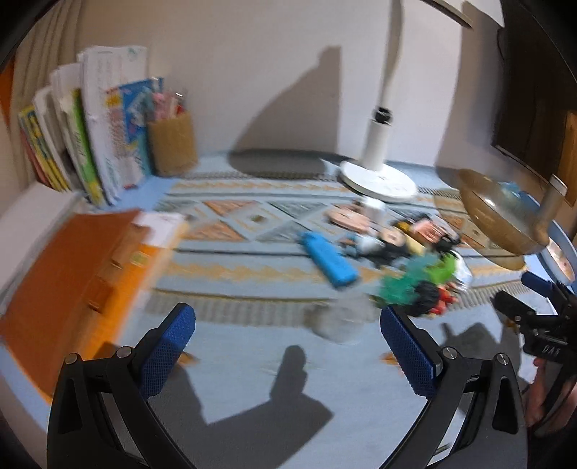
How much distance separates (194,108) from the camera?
15.33 inches

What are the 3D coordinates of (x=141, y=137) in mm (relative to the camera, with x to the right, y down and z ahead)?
(-283, -203, 332)

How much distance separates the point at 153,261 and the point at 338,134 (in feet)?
1.404

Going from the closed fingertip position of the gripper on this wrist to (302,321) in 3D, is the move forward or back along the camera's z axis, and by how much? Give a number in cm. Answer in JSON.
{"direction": "forward", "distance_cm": 5.6}

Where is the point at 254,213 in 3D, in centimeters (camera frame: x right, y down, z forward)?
(-4.4, -3.8, 30.4)

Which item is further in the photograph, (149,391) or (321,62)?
(321,62)

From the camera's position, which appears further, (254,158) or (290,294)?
(254,158)

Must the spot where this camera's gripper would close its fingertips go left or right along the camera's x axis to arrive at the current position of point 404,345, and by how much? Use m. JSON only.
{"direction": "right", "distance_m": 0.051}

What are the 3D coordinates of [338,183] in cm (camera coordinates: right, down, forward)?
(9.5, -10.5, 38.7)

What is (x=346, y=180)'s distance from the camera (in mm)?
377

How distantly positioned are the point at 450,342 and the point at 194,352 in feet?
0.796

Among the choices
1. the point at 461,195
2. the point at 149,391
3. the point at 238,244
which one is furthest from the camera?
the point at 461,195

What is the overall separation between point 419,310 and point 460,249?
179 mm

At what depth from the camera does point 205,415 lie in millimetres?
117

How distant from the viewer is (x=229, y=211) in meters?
0.304

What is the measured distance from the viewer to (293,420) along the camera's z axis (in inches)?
4.75

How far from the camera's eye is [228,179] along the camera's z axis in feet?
1.242

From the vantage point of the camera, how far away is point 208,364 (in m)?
0.150

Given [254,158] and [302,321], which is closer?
[302,321]

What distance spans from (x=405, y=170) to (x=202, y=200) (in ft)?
1.503

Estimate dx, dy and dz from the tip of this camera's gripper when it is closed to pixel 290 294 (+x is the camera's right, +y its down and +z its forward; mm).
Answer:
(4, 16, 77)

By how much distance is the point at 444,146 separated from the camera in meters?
0.423

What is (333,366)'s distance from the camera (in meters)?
0.155

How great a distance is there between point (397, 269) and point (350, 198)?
0.157m

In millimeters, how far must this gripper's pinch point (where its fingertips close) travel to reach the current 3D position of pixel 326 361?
76

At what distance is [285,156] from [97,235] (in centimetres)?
39.1

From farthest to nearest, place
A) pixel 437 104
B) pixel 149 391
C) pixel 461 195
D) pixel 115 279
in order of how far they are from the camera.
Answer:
1. pixel 437 104
2. pixel 461 195
3. pixel 115 279
4. pixel 149 391
